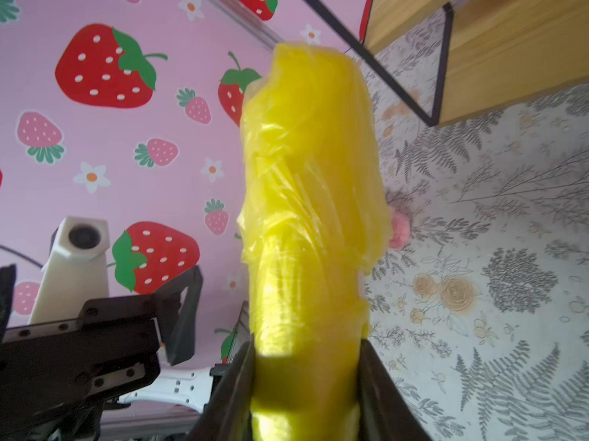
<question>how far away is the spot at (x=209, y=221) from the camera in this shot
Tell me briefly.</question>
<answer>Relative to the camera, the spot at (x=209, y=221) sits at a depth of 69.4 cm.</answer>
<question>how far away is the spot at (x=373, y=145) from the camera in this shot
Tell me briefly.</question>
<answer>Relative to the camera, the spot at (x=373, y=145) sits at a depth of 9.6 cm.</answer>
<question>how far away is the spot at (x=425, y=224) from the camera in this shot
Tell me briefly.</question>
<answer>Relative to the camera, the spot at (x=425, y=224) sits at a depth of 34.5 cm.</answer>
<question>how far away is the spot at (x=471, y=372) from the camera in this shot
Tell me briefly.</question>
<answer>Relative to the camera, the spot at (x=471, y=372) sits at a depth of 25.7 cm.</answer>
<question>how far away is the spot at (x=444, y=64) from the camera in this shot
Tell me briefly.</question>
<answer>Relative to the camera, the spot at (x=444, y=64) sits at a depth of 37.6 cm.</answer>
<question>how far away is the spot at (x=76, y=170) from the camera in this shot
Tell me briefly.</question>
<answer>Relative to the camera, the spot at (x=76, y=170) sits at a depth of 55.0 cm.</answer>
